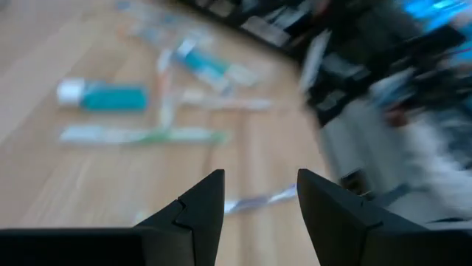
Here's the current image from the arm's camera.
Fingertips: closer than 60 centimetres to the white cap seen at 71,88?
Yes.
